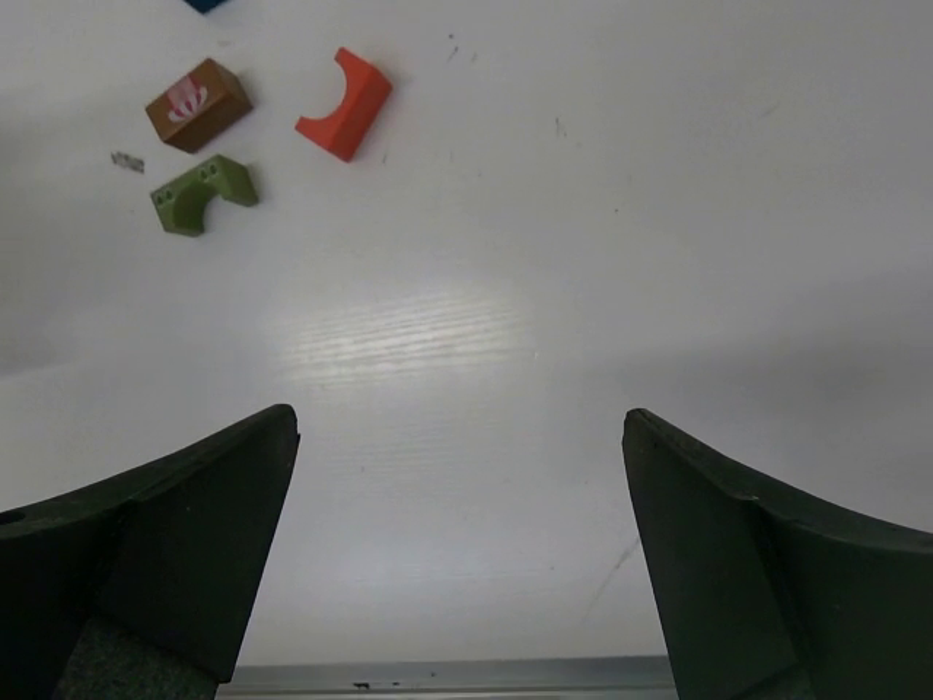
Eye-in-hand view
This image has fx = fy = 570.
**Question:** Tell me whether the olive green arch block at (180, 200) is left or right of the end effector.
**Answer:** Left

**Question:** Checking alignment with the brown block at (206, 101): does the arm go left or right?
**Answer:** Left

**Question:** Looking at the image, is the red arch block at (338, 131) situated on the gripper's left or right?
**Answer:** Left

**Question:** find the forward offset of the red arch block at (338, 131) from the fingertips along the gripper's pointing direction
No need to be exact. Spell it out.
**Answer:** Twenty-five centimetres

**Question:** would 10 centimetres of forward travel leave the gripper short of the olive green arch block at (180, 200)
Return a boolean.
**Answer:** True

